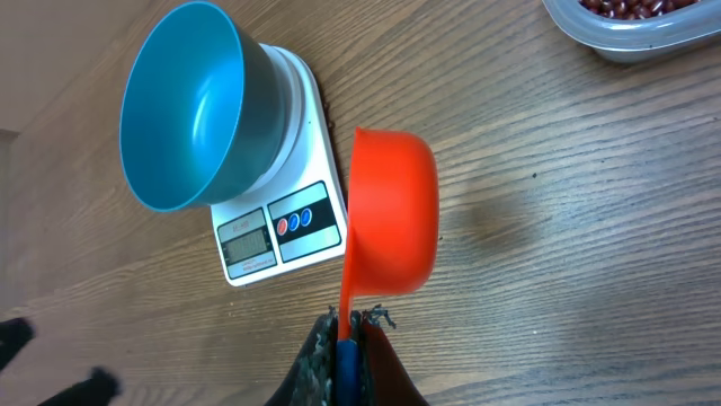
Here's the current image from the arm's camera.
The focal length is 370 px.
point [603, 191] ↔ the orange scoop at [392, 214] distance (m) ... 0.179
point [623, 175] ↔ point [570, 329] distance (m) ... 0.097
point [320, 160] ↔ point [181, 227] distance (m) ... 0.233
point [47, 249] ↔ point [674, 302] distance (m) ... 0.856
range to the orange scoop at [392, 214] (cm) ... 10.2
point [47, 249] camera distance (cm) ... 64.9
